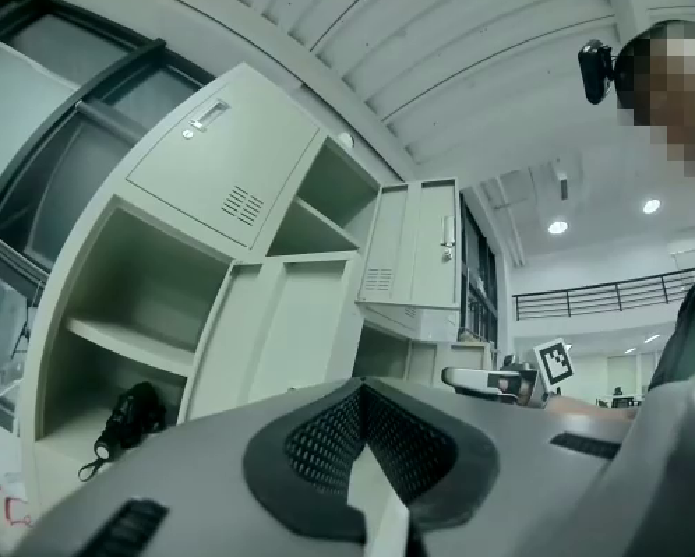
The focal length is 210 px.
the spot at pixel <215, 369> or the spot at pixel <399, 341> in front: the spot at pixel <215, 369>
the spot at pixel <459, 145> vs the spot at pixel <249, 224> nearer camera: the spot at pixel <249, 224>
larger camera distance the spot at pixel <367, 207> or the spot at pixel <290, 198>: the spot at pixel <367, 207>
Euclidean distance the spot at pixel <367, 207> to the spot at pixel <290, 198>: 349 mm
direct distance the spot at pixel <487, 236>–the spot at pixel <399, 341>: 5402 mm
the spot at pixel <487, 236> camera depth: 4737 mm
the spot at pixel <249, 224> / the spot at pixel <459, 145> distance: 1745 mm
